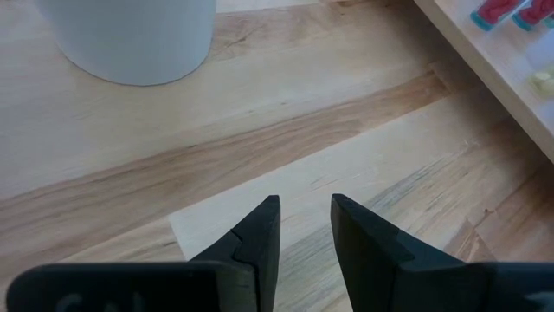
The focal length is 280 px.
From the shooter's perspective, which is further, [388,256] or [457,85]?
[457,85]

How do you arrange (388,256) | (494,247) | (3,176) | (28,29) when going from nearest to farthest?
(388,256)
(3,176)
(28,29)
(494,247)

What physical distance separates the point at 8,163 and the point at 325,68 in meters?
0.197

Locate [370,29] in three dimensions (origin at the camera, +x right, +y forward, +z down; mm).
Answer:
(83, 255, -118)

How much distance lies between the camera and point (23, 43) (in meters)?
0.154

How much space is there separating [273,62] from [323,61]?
42 millimetres

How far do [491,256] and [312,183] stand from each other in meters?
0.135

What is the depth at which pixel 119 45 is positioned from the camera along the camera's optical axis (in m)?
0.133

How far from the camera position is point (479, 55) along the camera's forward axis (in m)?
0.214

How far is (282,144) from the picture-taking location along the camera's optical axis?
177mm

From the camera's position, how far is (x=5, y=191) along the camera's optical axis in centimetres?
12.4

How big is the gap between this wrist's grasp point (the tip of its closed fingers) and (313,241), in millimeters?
55

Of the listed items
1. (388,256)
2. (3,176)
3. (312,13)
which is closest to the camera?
(388,256)

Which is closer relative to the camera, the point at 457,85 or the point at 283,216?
the point at 283,216

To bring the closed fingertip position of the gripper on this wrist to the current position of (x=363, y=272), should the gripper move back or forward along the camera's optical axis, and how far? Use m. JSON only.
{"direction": "back", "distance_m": 0.035}

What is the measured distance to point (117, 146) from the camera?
146 mm

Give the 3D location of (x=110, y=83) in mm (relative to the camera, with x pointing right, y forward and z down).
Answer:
(-97, 159, -43)

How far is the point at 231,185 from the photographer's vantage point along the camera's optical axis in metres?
0.156

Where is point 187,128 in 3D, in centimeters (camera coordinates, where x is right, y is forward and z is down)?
(-5.3, 16.2, -1.7)

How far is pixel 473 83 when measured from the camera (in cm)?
26.9

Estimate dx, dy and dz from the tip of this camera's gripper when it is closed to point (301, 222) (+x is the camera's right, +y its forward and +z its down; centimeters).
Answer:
(0.2, 4.9, 1.7)

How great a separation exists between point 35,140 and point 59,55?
0.055m

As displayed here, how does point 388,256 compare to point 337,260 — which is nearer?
point 388,256

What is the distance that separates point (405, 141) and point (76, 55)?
0.704 ft

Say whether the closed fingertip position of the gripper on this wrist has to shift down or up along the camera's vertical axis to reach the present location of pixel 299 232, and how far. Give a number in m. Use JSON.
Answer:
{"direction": "down", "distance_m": 0.022}

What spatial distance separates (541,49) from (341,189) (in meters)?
0.238

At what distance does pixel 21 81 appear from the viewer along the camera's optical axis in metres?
0.145
